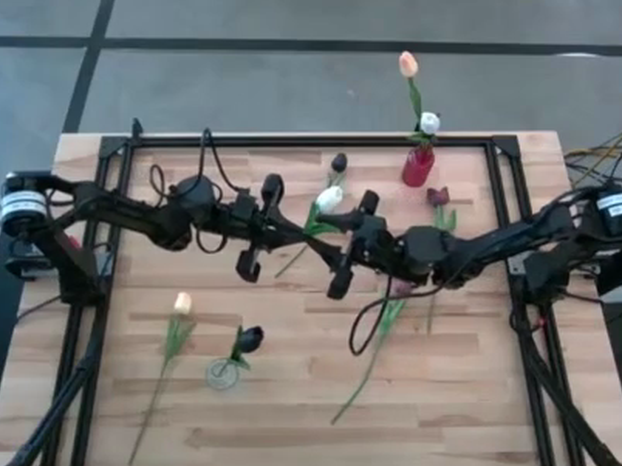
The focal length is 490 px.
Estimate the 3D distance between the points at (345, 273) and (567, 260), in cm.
37.7
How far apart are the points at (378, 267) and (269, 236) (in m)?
0.19
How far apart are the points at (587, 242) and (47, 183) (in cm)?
78.0
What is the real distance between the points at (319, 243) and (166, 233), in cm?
26.2
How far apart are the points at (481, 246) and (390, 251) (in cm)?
14.0
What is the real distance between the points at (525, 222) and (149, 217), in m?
0.58
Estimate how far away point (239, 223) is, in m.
0.80
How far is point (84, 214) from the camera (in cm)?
71.6
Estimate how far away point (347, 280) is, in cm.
76.0
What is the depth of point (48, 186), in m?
0.74
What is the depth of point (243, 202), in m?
0.80
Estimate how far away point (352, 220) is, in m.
0.82
